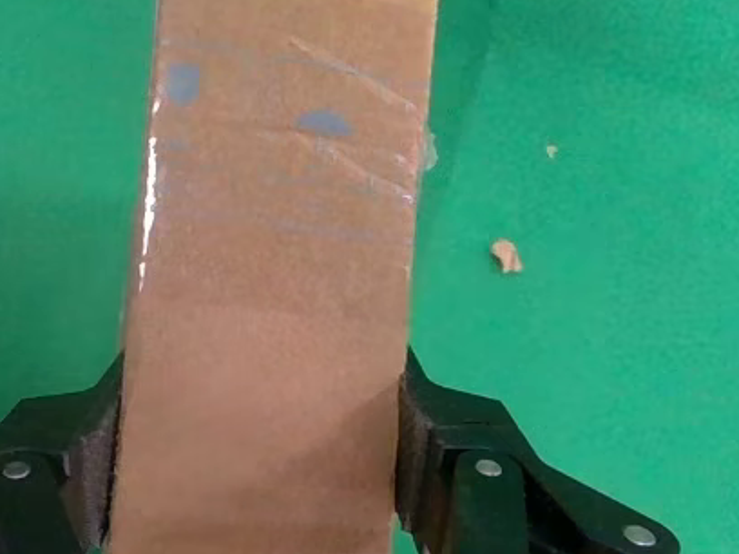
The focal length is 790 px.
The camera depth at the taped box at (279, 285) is 5.8 inches.
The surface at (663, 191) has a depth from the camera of 17.7 inches.
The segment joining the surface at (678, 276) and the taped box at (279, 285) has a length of 13.4 inches.
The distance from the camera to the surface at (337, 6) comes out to 6.1 inches.
